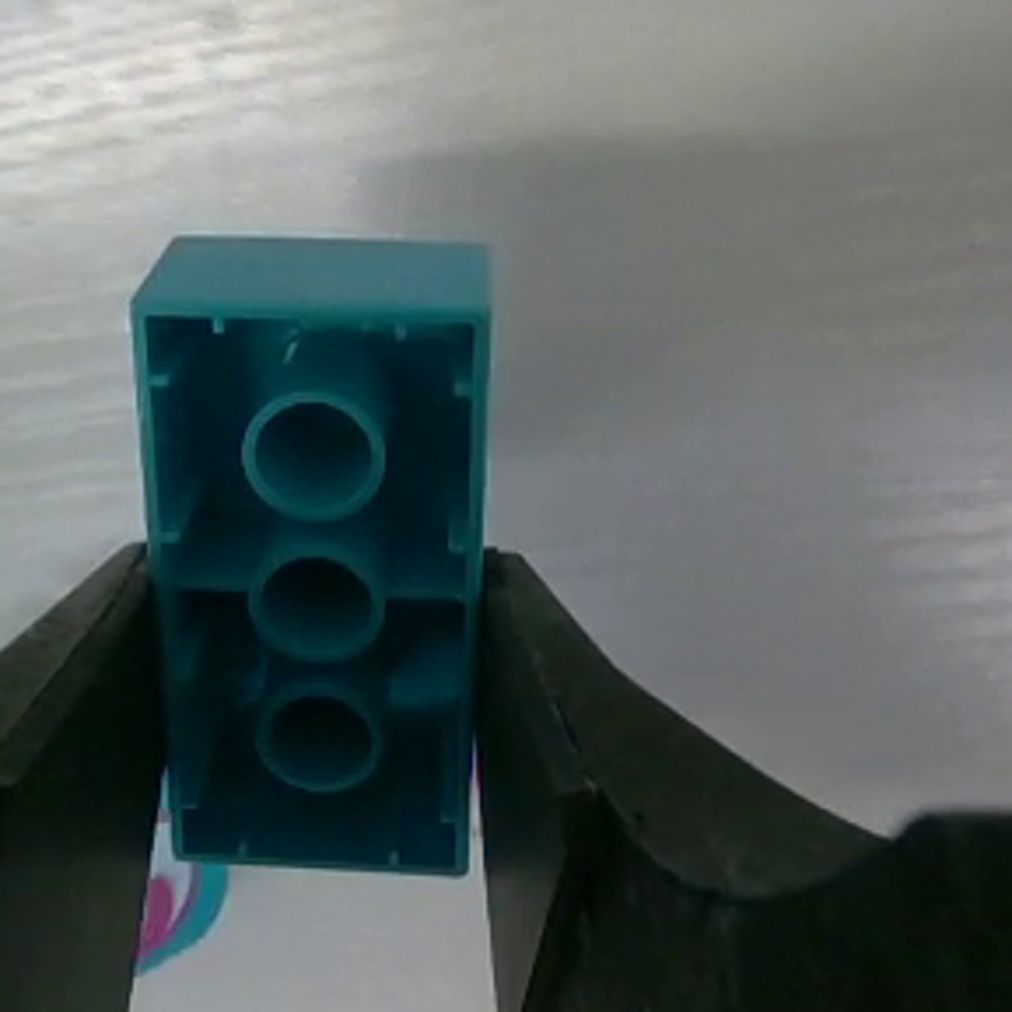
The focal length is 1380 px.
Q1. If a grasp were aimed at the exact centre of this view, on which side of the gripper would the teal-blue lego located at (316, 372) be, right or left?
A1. left

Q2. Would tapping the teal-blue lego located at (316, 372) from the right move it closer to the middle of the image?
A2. no

